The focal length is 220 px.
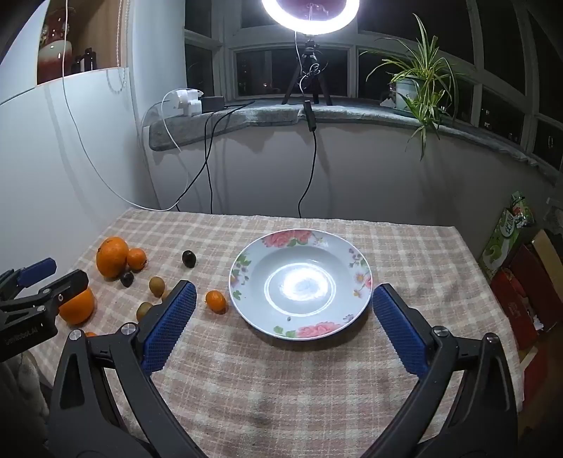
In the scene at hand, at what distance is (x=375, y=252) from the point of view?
1.084ft

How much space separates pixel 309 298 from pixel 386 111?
1.725 ft

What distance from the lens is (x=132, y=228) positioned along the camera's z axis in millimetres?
405

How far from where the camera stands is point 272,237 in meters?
0.323

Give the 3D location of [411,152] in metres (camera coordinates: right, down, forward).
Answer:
(0.313, -0.173, 0.443)

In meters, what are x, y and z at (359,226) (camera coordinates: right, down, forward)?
(0.143, 0.007, 0.390)

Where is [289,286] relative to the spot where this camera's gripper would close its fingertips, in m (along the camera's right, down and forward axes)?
(0.007, 0.048, 0.148)

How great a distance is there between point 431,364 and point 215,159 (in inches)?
22.55

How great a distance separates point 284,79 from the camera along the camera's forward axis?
1047 mm

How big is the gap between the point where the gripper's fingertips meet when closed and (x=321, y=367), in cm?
13.2

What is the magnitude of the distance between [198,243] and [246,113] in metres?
0.303

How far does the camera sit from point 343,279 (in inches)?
10.66

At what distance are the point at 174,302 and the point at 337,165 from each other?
48.5 cm

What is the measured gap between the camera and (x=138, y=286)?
0.277 meters

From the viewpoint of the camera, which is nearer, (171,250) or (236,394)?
(236,394)

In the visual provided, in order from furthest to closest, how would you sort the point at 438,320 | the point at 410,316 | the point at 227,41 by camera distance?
1. the point at 227,41
2. the point at 438,320
3. the point at 410,316

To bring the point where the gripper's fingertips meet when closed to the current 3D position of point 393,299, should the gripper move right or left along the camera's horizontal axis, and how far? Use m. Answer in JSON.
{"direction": "right", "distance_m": 0.049}

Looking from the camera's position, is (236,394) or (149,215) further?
(149,215)

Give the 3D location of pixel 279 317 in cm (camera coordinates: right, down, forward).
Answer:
(-0.4, 11.0, 23.5)

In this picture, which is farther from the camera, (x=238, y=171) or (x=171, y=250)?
(x=238, y=171)

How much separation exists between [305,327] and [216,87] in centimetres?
125.1

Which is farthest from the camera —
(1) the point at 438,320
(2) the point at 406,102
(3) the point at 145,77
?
(3) the point at 145,77

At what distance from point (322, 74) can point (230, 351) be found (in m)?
0.591

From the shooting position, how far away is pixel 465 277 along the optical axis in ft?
0.840

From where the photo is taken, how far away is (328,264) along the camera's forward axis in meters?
0.299

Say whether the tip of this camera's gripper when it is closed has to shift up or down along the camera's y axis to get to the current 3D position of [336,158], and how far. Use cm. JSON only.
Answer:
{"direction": "up", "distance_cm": 18.8}

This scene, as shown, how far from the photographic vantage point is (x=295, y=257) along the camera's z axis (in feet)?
1.031
